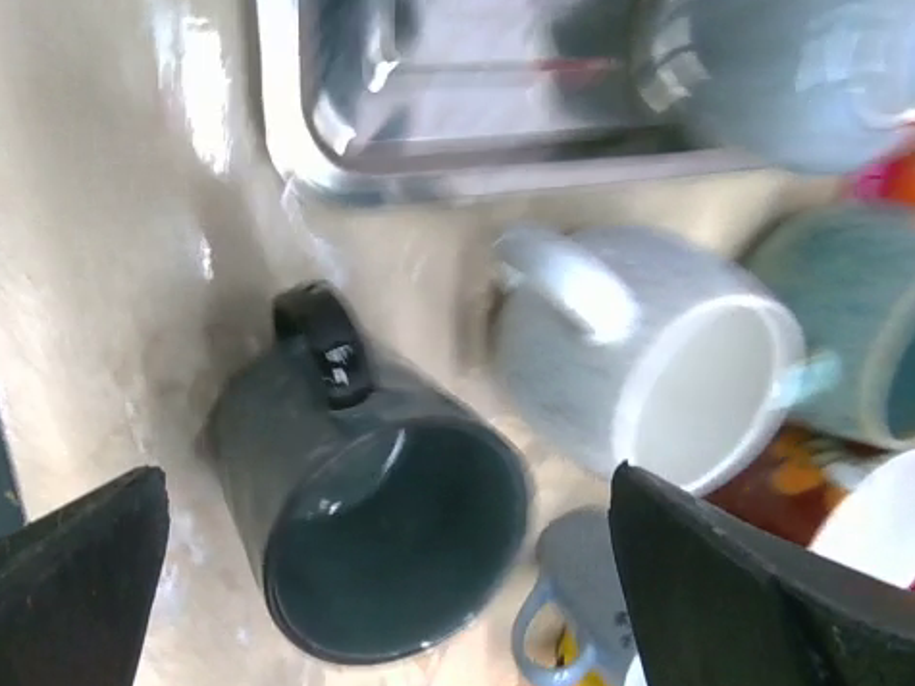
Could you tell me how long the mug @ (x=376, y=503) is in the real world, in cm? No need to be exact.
Looks like 12 centimetres.
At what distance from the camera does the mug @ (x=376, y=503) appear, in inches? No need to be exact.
Around 12 inches.
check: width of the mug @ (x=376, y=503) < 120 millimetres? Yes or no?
Yes.
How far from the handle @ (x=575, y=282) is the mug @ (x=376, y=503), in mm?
Somewhere around 127 millimetres.
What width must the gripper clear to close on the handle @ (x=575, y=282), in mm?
That'd be about 19 millimetres.
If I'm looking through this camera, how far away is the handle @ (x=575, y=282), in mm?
It's 230 millimetres away.
